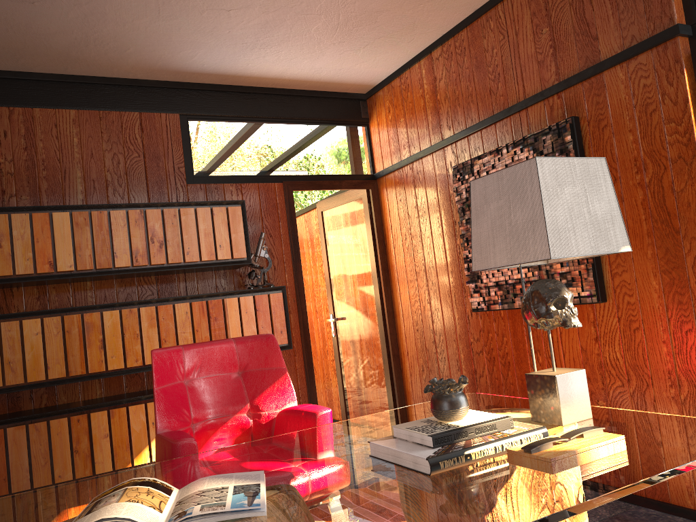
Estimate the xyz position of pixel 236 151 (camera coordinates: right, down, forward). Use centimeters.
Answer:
(-74, -73, 400)

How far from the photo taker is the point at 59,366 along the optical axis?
307cm

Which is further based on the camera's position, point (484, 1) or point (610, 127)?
point (484, 1)

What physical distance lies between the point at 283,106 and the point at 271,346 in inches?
81.8

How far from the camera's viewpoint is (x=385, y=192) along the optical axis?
14.3ft

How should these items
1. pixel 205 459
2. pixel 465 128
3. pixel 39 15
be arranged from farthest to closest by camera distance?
pixel 465 128 > pixel 39 15 > pixel 205 459

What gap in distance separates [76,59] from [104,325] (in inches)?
58.8

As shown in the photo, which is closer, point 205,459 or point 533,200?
point 533,200

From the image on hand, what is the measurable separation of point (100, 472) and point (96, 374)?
50 centimetres

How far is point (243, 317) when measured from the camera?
3539 millimetres

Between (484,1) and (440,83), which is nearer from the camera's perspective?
(484,1)

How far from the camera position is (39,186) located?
3.41 m

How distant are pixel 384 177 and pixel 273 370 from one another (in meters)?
2.10

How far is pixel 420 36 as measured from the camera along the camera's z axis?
3606mm

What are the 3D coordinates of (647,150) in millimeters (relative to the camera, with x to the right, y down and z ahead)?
(1255, -463, 2527)

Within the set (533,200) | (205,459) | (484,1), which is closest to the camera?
(533,200)

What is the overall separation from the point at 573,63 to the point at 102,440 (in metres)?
2.99

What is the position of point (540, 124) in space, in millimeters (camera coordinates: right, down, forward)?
(968, -688, 3029)

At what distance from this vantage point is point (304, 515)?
3.94ft

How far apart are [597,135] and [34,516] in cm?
257

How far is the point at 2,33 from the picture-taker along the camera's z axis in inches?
117

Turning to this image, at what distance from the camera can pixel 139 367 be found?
3.27 meters

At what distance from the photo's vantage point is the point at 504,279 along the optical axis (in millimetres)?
3243
